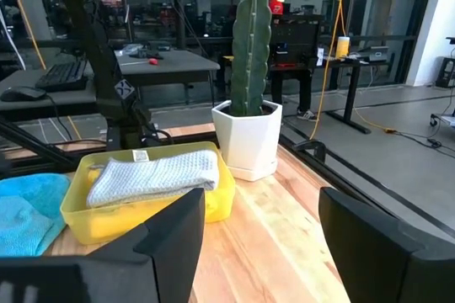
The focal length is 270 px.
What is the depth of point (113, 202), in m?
0.396
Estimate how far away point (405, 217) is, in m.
1.760
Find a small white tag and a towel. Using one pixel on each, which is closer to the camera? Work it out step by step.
Small white tag: pixel (139, 154), depth ≈ 49.5 cm
Towel: pixel (131, 181), depth ≈ 42.2 cm
Comparison: 42.2 < 49.5
Answer: towel
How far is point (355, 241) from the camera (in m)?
0.079
